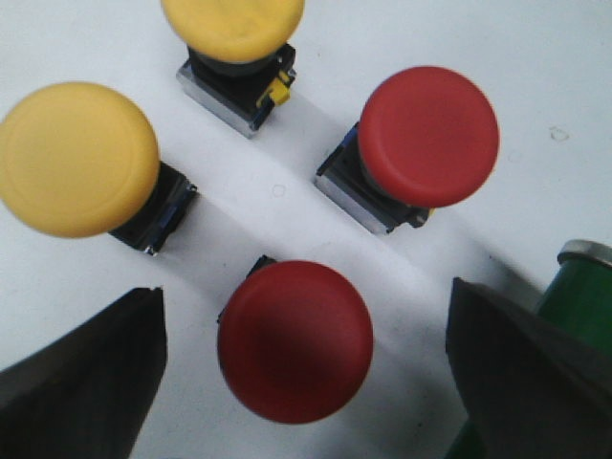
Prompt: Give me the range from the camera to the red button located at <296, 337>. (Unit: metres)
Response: 0.116

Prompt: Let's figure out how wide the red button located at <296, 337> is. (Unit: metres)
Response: 0.039

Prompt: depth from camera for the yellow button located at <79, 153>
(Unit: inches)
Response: 4.5

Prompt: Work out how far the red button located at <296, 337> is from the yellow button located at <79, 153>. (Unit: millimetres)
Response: 69

